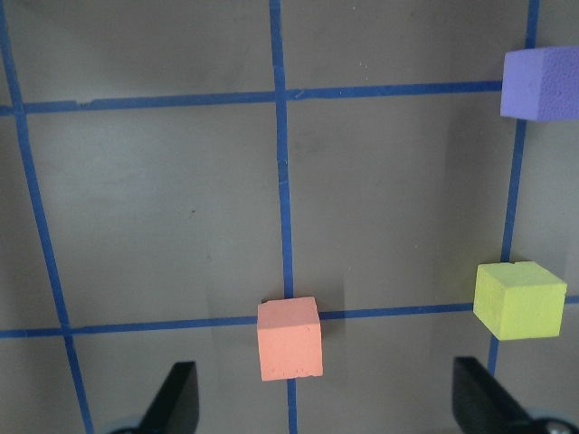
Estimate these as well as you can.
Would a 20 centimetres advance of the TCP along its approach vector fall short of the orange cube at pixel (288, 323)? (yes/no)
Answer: Yes
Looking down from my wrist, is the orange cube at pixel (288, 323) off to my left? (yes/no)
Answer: Yes
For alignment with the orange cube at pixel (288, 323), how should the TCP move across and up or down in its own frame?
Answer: 1.6 centimetres to the left, 7.2 centimetres down
